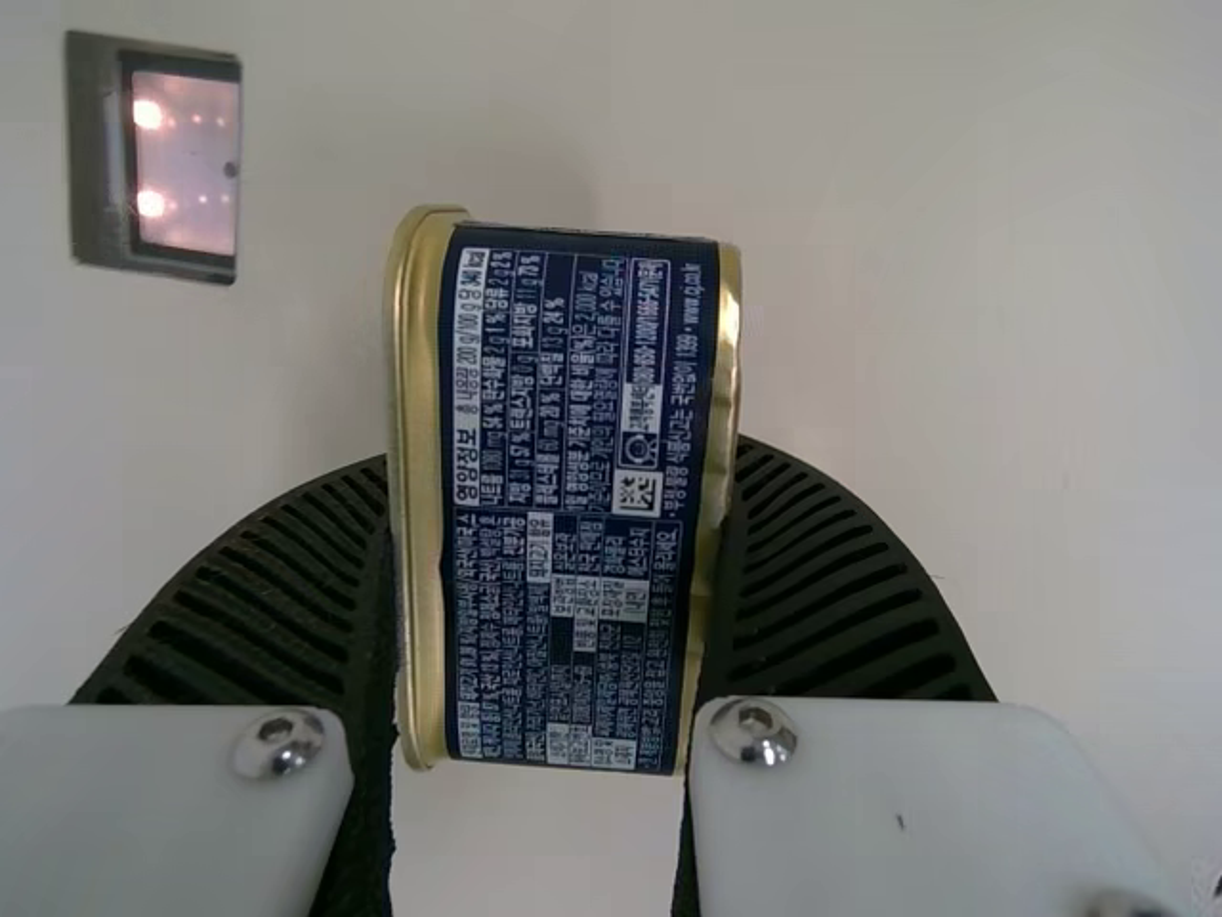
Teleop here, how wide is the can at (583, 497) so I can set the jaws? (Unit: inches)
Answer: 1.9 in
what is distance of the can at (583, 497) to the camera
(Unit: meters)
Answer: 0.105 m
